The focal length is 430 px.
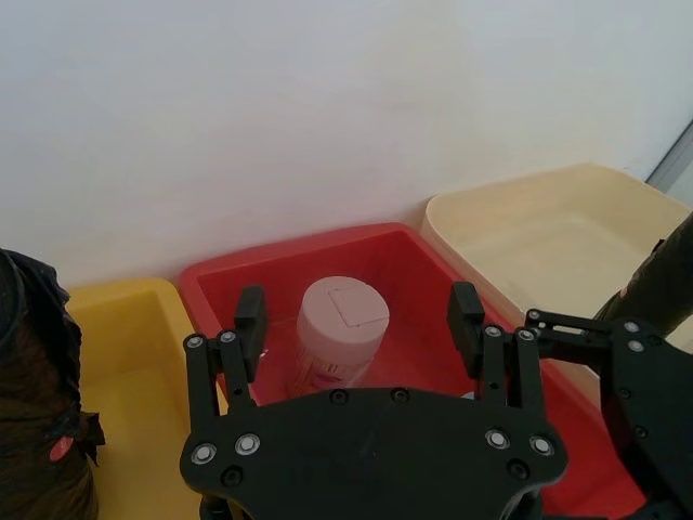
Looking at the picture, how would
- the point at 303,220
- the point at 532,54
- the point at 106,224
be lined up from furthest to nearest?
the point at 532,54
the point at 303,220
the point at 106,224

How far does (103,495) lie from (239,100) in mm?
207

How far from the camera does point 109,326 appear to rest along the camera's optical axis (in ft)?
0.759

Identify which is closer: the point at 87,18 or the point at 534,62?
the point at 87,18

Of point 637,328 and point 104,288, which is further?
point 104,288

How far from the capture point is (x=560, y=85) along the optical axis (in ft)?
1.338

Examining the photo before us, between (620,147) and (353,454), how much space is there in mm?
687

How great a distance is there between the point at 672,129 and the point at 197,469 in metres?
0.919

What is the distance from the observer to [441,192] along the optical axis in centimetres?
39.4

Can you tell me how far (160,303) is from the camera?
0.773ft

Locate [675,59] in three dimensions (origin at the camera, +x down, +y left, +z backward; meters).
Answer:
(-0.255, -0.415, -0.531)

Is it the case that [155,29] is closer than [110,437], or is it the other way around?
[155,29]

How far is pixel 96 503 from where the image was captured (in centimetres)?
19.7

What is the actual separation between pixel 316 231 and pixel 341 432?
21.0cm

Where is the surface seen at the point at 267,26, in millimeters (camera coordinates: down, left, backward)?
(-113, 37, -203)

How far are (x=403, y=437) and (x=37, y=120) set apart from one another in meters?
0.179

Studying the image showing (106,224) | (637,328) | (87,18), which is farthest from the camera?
(106,224)

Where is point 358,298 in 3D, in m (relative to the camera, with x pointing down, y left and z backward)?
(0.021, -0.008, -0.248)

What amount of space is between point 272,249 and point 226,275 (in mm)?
36

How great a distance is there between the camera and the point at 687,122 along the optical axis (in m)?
0.737

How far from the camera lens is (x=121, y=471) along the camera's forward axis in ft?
0.713

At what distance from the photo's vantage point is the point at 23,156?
0.170 metres

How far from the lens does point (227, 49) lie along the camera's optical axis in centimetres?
19.7
